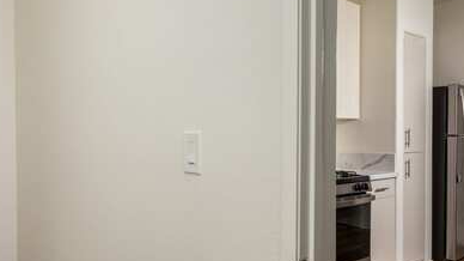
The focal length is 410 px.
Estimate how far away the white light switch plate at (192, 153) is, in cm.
123.9
